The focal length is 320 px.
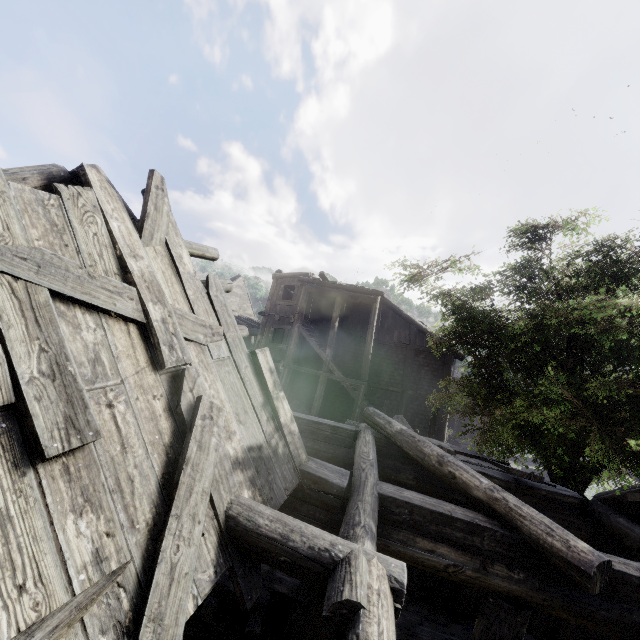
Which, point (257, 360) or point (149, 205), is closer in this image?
point (149, 205)

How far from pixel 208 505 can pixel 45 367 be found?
1860 mm

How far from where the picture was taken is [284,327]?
2011cm

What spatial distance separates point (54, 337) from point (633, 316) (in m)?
9.10

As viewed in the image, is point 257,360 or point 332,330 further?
point 332,330

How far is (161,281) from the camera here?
12.8 ft

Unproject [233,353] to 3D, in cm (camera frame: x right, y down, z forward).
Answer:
(-120, 47, 445)

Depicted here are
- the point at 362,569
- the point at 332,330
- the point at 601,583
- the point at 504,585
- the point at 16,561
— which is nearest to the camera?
the point at 16,561

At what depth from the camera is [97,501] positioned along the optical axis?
7.73 ft

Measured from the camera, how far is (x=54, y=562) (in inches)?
79.6

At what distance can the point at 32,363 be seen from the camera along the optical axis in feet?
7.54

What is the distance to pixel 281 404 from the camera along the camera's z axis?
484cm

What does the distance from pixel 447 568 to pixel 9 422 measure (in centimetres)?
508

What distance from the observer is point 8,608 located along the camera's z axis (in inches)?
70.2

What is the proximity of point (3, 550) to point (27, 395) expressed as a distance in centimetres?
90

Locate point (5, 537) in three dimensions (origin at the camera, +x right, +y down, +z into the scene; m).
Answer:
(-1.86, 1.28, 1.89)

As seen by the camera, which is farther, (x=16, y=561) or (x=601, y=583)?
(x=601, y=583)

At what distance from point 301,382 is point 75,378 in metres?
19.3

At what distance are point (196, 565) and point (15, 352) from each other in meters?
2.24

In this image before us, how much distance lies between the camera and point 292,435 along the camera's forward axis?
477 cm

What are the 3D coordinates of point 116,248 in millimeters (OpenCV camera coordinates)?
(-2213, -778, 3480)

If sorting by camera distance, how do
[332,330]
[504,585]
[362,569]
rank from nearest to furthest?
[362,569]
[504,585]
[332,330]

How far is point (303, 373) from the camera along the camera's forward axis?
70.6 ft
